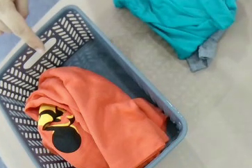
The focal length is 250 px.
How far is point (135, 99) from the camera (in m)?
0.446
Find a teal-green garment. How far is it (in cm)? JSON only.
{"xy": [189, 5], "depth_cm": 44.9}
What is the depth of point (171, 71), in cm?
49.5
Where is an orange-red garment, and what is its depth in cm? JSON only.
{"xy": [96, 121], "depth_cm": 39.4}
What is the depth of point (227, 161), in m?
0.454
